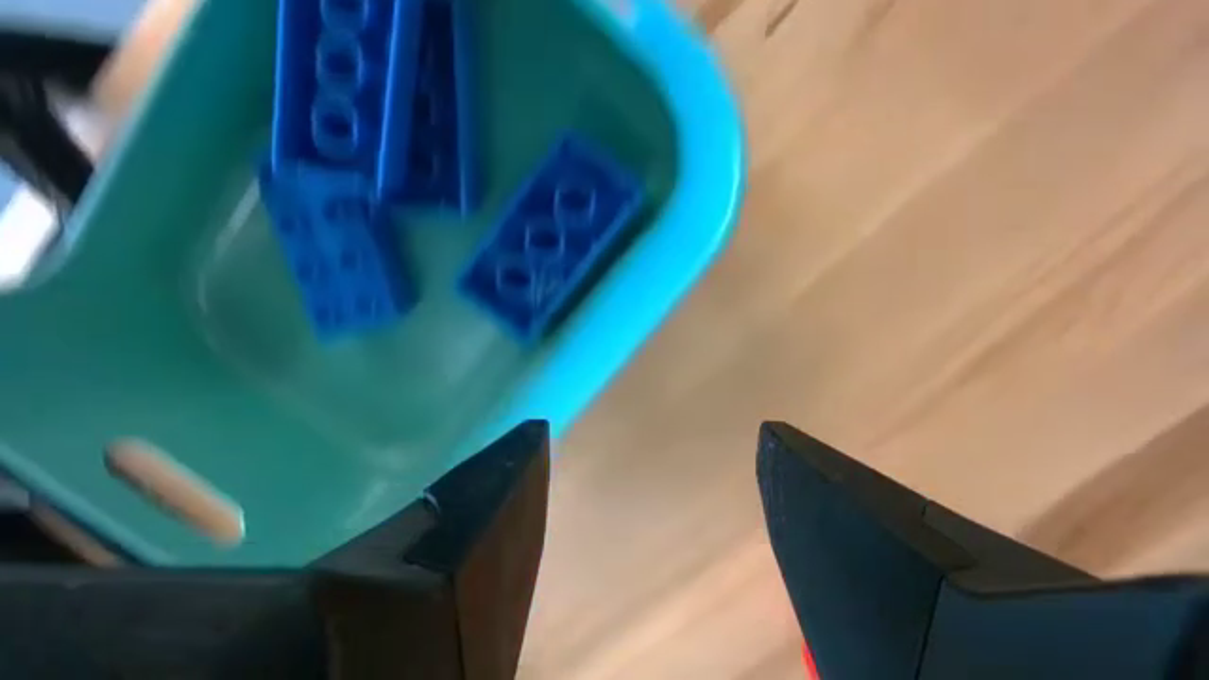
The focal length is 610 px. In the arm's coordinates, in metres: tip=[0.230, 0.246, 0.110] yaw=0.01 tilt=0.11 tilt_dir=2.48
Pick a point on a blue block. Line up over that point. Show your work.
Blue block: pixel (552, 244)
Spot straight below the gripper: (665, 305)
Gap right in the image ≈ -0.038 m
Gap up in the image ≈ 0.024 m
Image right, in the arm's axes = (cos(yaw), sin(yaw)) = (cos(0.01), sin(0.01)) = (1.000, 0.010)
Image up, in the arm's axes = (-sin(yaw), cos(yaw)) = (-0.010, 1.000)
Move = gap right × image right + gap up × image up = -0.038 × (1.000, 0.010) + 0.024 × (-0.010, 1.000) = (-0.038, 0.024) m
Target = tip + move = (0.230, 0.246) + (-0.038, 0.024) = (0.192, 0.270) m
Distance to move = √((-0.038)² + 0.024²) = 0.045 m
Lined up before the move (within 0.02 m)? 0.045 ≥ 0.02, so no
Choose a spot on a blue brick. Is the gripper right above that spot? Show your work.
Blue brick: pixel (425, 180)
Spot straight below the gripper: (665, 305)
Gap right in the image ≈ -0.077 m
Gap up in the image ≈ 0.046 m
Image right, in the arm's axes = (cos(yaw), sin(yaw)) = (cos(0.01), sin(0.01)) = (1.000, 0.010)
Image up, in the arm's axes = (-sin(yaw), cos(yaw)) = (-0.010, 1.000)
Move = gap right × image right + gap up × image up = -0.077 × (1.000, 0.010) + 0.046 × (-0.010, 1.000) = (-0.077, 0.045) m
Target = tip + move = (0.230, 0.246) + (-0.077, 0.045) = (0.153, 0.291) m
Distance to move = √((-0.077)² + 0.045²) = 0.089 m
Lined up (within 0.02 m)? 0.089 ≥ 0.02, so no
